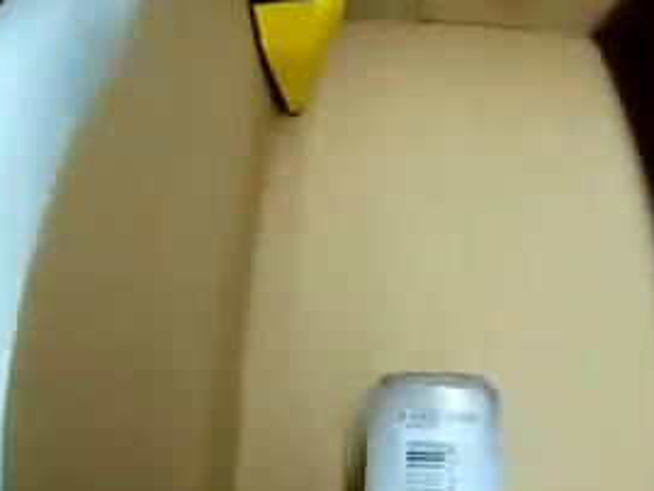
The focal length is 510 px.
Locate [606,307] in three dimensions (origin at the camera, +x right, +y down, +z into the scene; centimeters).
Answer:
(8.5, 1.6, 14.0)

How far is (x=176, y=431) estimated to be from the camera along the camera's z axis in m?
0.100

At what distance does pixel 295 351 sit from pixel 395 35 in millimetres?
139

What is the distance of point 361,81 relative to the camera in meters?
0.192

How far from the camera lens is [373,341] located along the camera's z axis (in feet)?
0.471

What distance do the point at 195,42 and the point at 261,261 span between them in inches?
2.87

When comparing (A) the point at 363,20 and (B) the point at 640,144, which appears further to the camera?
(A) the point at 363,20

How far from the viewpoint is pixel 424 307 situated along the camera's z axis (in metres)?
0.147

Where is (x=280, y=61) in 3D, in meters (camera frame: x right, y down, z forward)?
(-0.016, -0.059, 0.157)

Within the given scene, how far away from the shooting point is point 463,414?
0.312 feet

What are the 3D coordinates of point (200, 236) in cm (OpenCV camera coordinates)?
(-3.0, -0.3, 12.0)

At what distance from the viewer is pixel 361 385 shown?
138 mm

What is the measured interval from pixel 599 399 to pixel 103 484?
0.129 metres

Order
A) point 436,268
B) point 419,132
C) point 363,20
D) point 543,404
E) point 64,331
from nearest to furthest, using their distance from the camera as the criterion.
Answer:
point 64,331 < point 543,404 < point 436,268 < point 419,132 < point 363,20

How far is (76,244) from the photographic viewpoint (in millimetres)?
70

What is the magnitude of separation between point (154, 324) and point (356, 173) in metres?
0.096

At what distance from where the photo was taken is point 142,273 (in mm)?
92

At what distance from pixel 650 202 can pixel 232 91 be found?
0.142 meters

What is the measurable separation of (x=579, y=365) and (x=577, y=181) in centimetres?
6.7

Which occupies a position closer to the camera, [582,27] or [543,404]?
[543,404]

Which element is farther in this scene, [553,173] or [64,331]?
[553,173]

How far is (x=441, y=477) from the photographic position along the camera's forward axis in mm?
90

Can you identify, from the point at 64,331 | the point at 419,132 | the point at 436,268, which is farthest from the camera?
the point at 419,132
